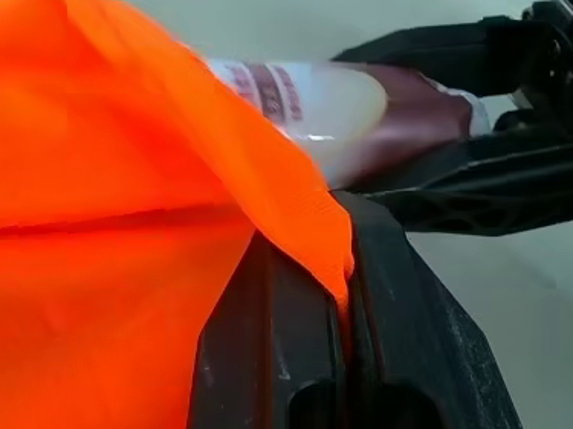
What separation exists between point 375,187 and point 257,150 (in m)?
0.057

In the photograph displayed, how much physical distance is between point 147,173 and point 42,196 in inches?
0.77

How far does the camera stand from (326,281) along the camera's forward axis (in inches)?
2.76

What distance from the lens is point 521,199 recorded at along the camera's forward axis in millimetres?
135

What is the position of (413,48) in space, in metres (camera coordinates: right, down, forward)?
(0.032, -0.042, 0.150)

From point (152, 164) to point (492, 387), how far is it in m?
0.067

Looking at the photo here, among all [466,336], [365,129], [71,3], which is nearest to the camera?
[466,336]

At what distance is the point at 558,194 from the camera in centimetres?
13.8

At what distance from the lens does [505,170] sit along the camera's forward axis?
13.2 cm

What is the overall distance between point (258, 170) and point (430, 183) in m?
0.062

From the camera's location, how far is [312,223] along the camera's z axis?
7.4 cm

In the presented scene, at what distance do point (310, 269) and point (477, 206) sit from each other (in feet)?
0.245

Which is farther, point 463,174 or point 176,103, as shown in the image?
point 463,174

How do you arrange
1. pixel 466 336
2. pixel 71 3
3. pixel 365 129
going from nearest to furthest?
pixel 466 336 → pixel 71 3 → pixel 365 129

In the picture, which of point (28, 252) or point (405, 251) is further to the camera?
point (28, 252)

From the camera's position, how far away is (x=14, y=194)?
4.20 inches

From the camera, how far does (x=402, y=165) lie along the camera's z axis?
131 millimetres

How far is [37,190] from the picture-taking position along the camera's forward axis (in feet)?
0.348

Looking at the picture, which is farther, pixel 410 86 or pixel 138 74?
pixel 410 86

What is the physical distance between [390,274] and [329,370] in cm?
1.4

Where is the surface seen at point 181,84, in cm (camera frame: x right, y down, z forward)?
(-1.4, -1.7, 7.8)

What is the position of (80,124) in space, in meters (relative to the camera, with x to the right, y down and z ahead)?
(-0.036, -0.016, 0.103)

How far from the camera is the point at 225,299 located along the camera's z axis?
0.227 ft
